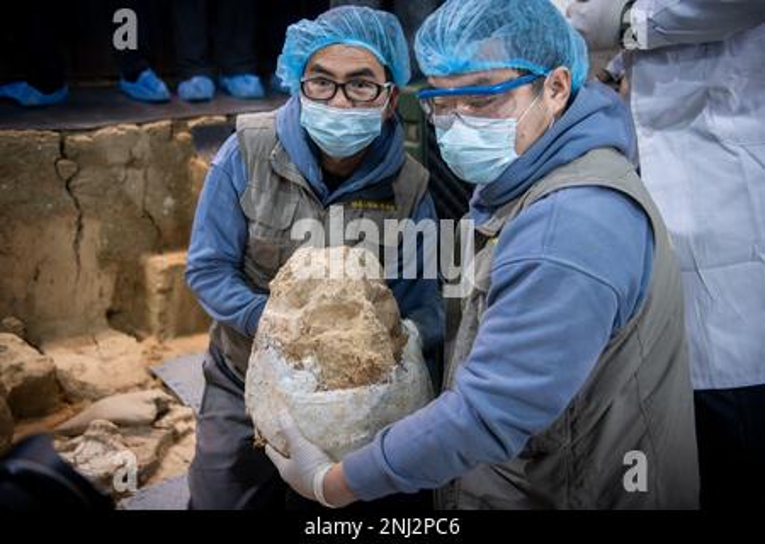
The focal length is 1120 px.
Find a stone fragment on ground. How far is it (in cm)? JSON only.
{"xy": [121, 410], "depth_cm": 239.4}
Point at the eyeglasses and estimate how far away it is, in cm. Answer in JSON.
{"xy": [470, 99], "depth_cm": 150.7}
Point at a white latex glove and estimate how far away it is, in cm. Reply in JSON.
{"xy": [301, 463], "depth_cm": 158.8}
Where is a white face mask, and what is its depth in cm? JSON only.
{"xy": [478, 145], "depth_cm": 151.5}
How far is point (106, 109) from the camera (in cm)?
249.5
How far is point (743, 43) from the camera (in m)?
1.713
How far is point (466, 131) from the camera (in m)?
1.517
